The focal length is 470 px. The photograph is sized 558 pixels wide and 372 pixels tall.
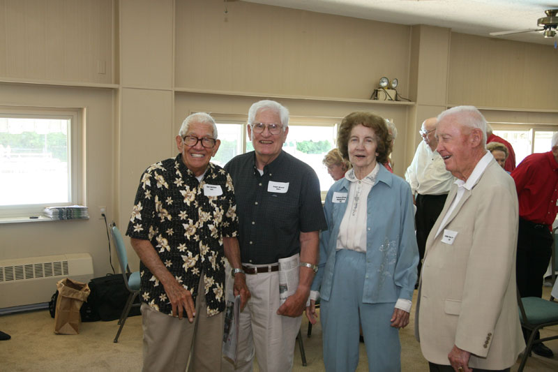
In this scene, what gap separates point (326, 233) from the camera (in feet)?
7.72

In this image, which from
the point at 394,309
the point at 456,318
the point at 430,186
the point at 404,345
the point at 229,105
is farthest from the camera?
the point at 229,105

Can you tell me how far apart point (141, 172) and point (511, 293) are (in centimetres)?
398

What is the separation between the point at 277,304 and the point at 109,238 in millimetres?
3400

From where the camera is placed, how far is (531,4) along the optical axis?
5.31 metres

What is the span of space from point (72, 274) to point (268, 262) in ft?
10.6

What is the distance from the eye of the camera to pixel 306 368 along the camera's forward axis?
345cm

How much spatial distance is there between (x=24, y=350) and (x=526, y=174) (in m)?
4.17

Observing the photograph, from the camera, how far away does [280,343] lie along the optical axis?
2.28m

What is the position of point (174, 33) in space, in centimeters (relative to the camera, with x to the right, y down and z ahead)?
(-111, -162, 504)

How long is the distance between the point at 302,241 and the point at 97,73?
141 inches

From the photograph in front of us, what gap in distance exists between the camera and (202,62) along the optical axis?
542cm

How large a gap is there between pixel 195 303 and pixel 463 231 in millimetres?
1176

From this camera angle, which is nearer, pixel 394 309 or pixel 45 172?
pixel 394 309

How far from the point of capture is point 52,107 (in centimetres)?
480

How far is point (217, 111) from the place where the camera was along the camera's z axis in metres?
5.62

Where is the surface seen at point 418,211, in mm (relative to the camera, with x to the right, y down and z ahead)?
(1455, 261, 4934)

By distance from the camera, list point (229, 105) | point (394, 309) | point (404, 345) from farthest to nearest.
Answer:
1. point (229, 105)
2. point (404, 345)
3. point (394, 309)

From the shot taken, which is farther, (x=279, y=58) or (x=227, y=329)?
(x=279, y=58)

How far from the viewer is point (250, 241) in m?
2.27

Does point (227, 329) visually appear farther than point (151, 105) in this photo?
No

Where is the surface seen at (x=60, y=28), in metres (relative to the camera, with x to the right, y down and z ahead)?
(-2.18, -1.57, 4.73)

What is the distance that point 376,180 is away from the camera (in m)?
2.17
